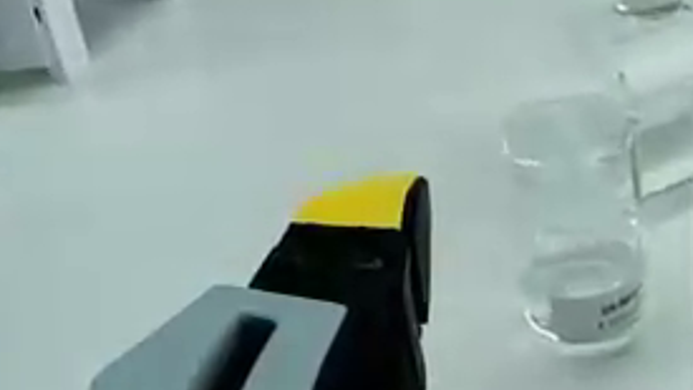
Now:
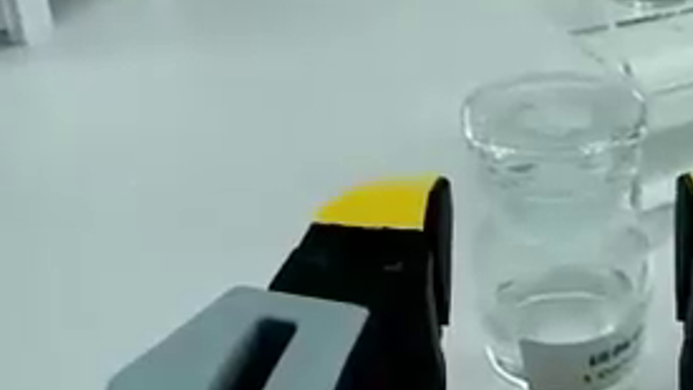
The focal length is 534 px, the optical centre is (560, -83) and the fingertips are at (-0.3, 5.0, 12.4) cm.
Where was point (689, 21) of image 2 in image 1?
[676, 30]
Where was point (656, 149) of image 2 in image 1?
[651, 144]
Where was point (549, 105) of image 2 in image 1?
[564, 120]
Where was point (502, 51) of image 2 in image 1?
[513, 57]
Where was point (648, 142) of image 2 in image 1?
[644, 138]
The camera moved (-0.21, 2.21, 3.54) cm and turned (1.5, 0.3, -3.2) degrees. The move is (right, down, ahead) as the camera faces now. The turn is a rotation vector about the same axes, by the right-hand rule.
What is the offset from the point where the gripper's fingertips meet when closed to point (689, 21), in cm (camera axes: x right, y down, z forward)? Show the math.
Match in image 1: (676, 30)
Lens distortion: small
Without the rotation = (676, 30) rotated by (-1.5, -0.3, 3.2) degrees = (667, 51)
Shift in y = 51 - 21 = 30 px
Pixels from centre = 51 - (-83) = 134 px
Depth = (focal length · move down - pixels from centre · move ahead) / shift = (534 · 2.21 - 134 · 3.54) / 30 = (1180.14 - 474.36) / 30 = 705.78 / 30 = 23.5 cm
Right of the camera ≈ 5.9 cm
Down from the camera ≈ 4.7 cm
Offset = (right, down, depth) - fingertips = (5.9, 4.7, 23.5) - (-0.3, 5.0, 12.4) = (6.2, -0.3, 11.1) cm
Between the fingers? no
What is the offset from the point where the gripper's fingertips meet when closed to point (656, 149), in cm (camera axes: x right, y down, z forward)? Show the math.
Match in image 1: (651, 144)
Lens distortion: large, but it has little effect on this depth
Without the rotation = (651, 144) rotated by (-1.5, -0.3, 3.2) degrees = (636, 165)
Shift in x = 636 - 656 = -20 px
Pixels from centre = 636 - 560 = 76 px
Depth = (focal length · move right - pixels from centre · move ahead) / shift = (534 · (-0.21) - 76 · 3.54) / (-20) = (-112.14 - 269.04) / (-20) = -381.18 / (-20) = 19.1 cm
Right of the camera ≈ 3.7 cm
Down from the camera ≈ 9.0 cm
Offset = (right, down, depth) - fingertips = (3.7, 9.0, 19.1) - (-0.3, 5.0, 12.4) = (4.0, 4.0, 6.7) cm
Between the fingers? no
